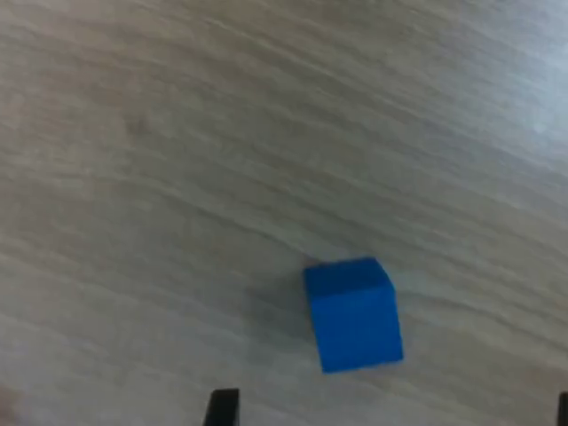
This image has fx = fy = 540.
Operator: So how far away from us is the spot at pixel (483, 397) in this picture? [centimetres]
Robot: ~20.2 centimetres
Operator: So how far away from us is the spot at pixel (416, 94) in this picture? [centimetres]
Robot: ~17.4 centimetres
Operator: So how far away from us is the spot at pixel (206, 238) in this picture? [centimetres]
Robot: ~18.1 centimetres
